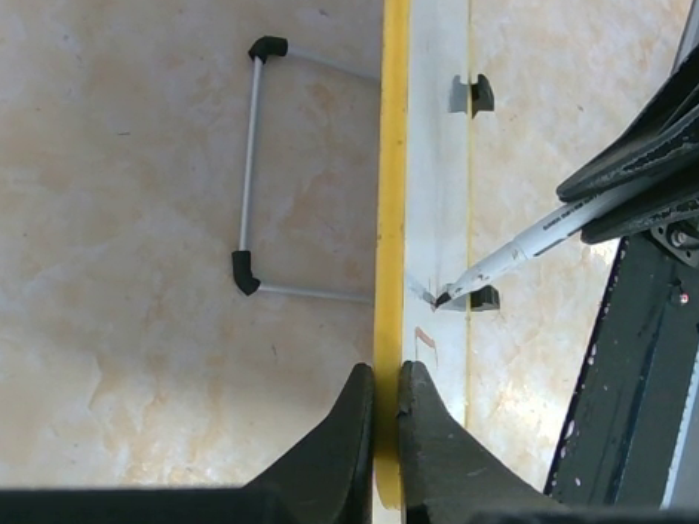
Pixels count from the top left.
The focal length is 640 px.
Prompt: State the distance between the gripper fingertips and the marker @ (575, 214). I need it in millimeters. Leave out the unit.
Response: 96

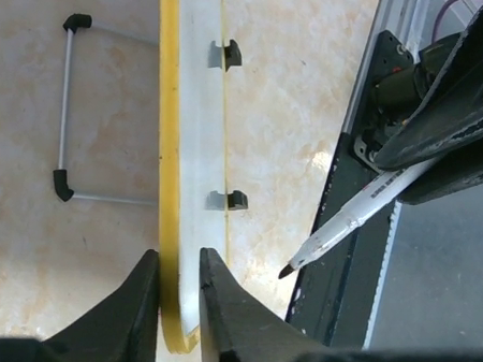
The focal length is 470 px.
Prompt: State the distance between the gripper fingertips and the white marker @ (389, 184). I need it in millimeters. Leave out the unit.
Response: 84

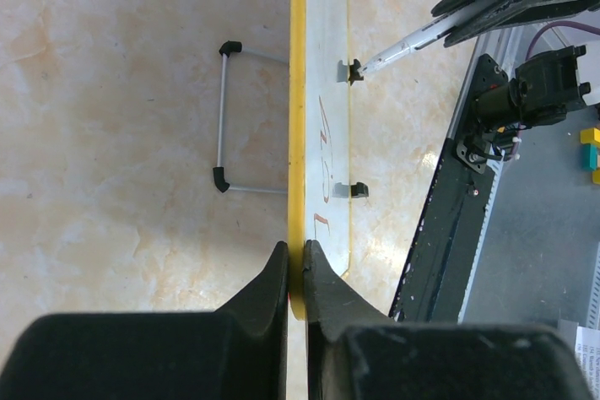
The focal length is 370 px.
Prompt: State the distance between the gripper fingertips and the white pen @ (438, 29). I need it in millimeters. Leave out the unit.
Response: 140

